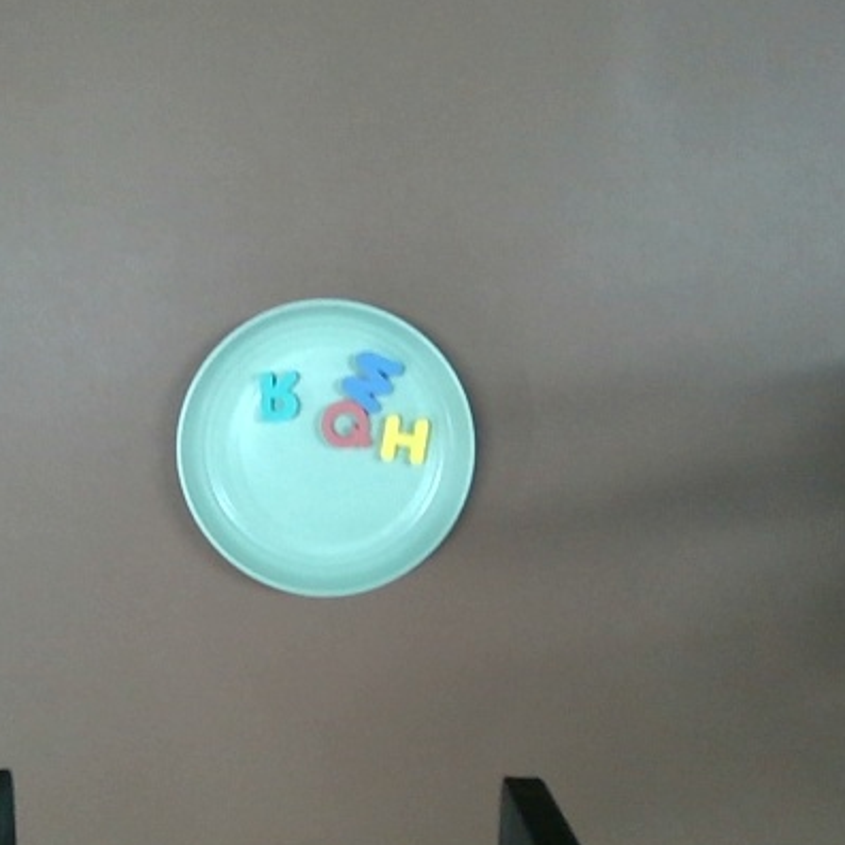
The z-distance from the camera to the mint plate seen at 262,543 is 58.2 centimeters.
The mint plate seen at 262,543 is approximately 20.1 centimeters in width.
